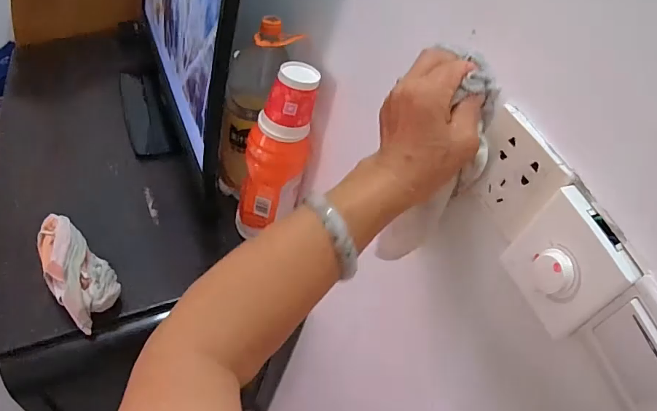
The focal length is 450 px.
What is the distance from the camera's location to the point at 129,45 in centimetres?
106.7

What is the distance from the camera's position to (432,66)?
0.34m

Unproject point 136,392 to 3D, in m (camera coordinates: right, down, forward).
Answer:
(-0.116, 0.104, 0.231)

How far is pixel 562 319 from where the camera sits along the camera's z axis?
297 millimetres

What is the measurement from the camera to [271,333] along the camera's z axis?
0.28m

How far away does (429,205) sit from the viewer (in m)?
0.40

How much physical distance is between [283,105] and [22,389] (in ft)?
1.78

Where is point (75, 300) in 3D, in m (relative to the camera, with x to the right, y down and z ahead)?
(-0.347, 0.114, 0.533)

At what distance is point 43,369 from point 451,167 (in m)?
0.57

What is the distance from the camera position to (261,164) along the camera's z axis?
0.64m

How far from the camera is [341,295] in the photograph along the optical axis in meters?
0.66

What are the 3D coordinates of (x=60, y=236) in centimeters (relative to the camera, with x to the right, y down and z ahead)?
(-39.8, 2.9, 58.2)

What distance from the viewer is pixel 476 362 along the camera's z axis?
41.0 centimetres

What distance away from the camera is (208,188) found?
67.2 cm
